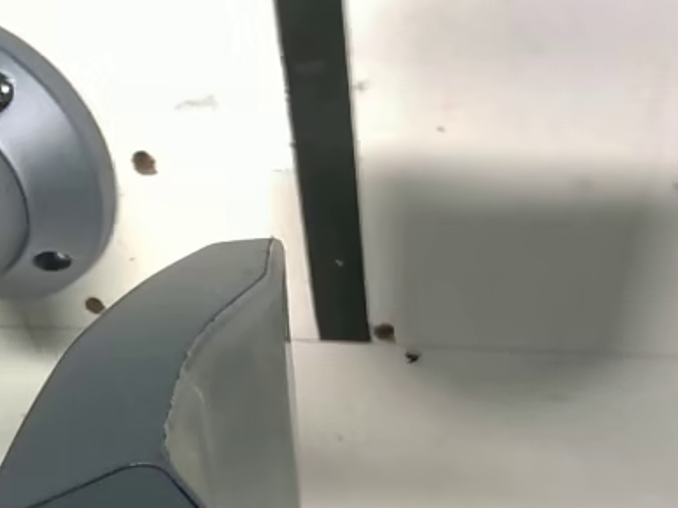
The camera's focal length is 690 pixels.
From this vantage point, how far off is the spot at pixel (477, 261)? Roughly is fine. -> 9 inches
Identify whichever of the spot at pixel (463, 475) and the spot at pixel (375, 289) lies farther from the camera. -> the spot at pixel (463, 475)
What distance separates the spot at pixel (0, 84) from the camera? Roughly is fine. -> 8 inches
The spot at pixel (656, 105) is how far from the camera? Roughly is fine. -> 8 inches
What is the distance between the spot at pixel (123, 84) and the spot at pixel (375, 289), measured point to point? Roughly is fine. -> 4 inches
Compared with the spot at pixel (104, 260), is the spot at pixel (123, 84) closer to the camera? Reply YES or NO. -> YES
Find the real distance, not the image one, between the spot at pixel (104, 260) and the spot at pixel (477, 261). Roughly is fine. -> 5 inches
